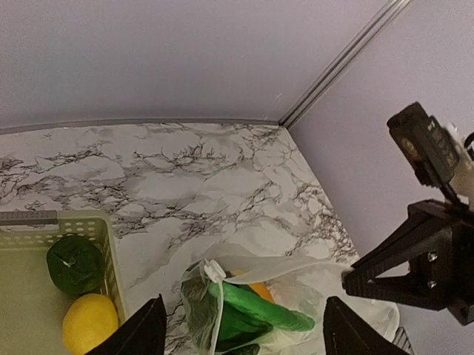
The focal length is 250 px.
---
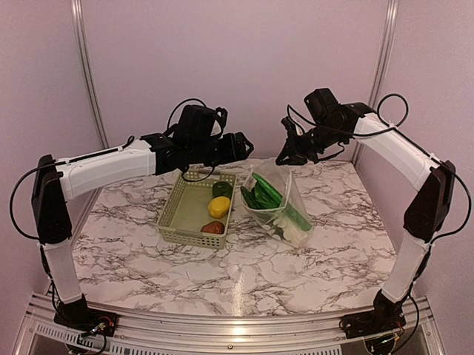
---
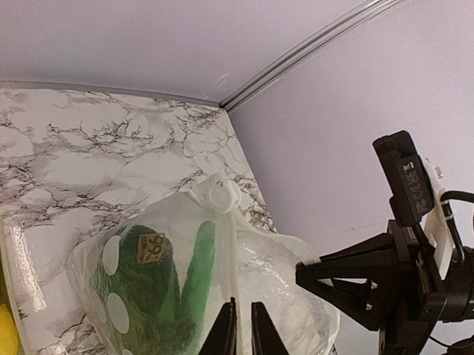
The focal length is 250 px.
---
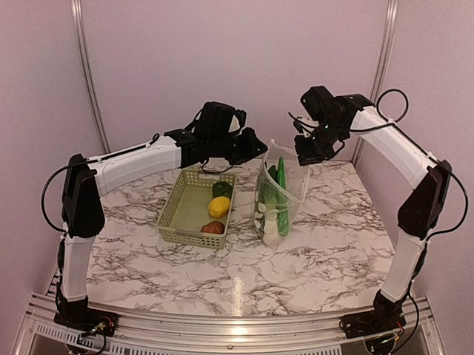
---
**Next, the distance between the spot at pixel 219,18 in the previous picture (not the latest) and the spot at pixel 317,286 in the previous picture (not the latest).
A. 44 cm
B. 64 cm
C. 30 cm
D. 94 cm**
A.

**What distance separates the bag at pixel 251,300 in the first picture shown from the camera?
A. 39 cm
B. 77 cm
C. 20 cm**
C.

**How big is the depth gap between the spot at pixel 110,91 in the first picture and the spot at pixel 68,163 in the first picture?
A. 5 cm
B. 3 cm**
A.

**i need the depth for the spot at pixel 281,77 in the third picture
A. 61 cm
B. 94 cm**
A.

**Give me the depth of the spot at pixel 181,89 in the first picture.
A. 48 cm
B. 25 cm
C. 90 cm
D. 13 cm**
A.

